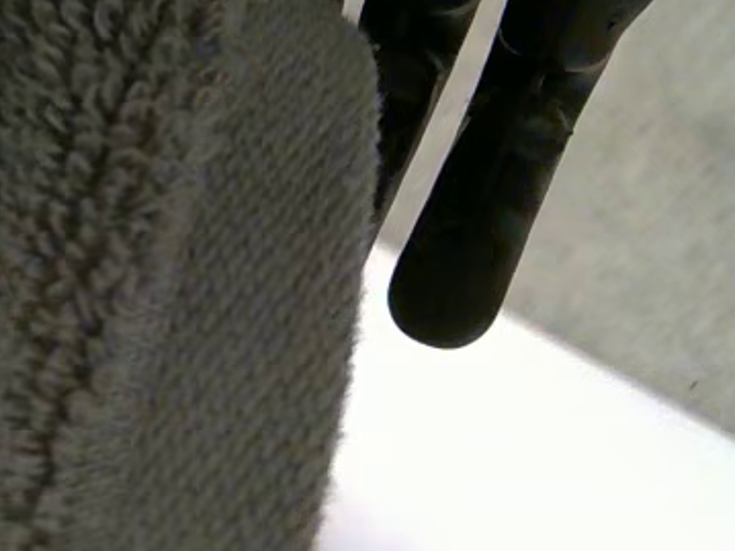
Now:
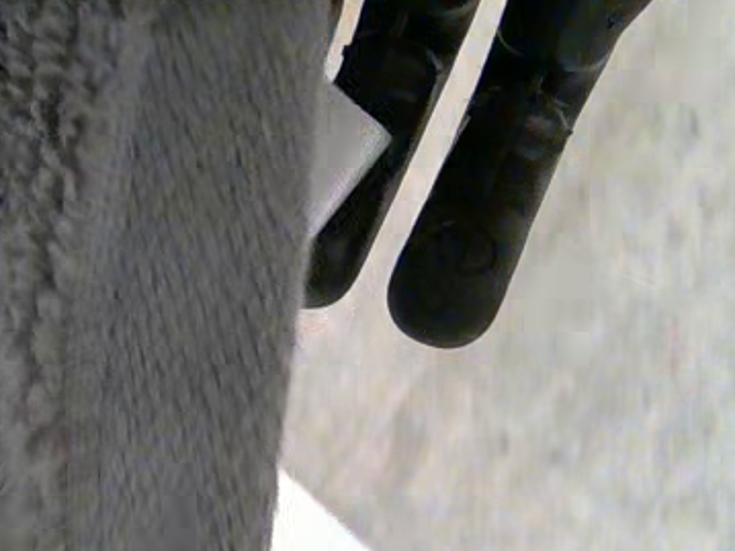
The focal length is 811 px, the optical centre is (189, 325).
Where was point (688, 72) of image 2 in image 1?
out of view
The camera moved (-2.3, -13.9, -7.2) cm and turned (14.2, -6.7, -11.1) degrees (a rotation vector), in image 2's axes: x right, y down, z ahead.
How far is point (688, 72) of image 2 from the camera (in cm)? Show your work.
Match in image 1: out of view, so can't triangulate
Estimated depth ≈ 59.1 cm
